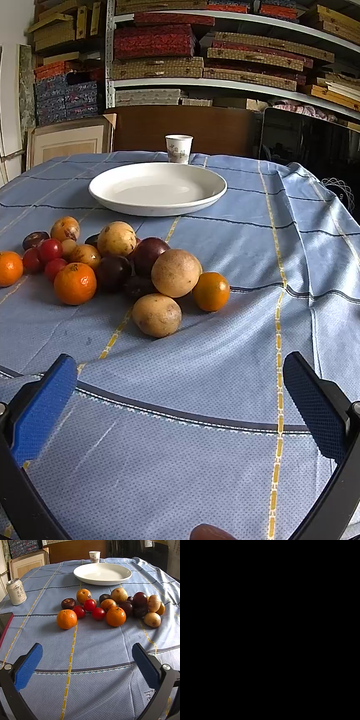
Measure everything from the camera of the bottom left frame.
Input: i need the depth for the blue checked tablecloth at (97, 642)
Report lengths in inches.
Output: 8.2 in
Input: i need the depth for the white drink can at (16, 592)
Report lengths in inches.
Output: 12.4 in
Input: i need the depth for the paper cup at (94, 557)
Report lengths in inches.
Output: 23.8 in
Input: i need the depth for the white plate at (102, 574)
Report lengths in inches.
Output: 19.0 in
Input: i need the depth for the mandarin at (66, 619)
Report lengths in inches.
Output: 9.0 in
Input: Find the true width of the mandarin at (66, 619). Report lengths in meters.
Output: 0.046 m
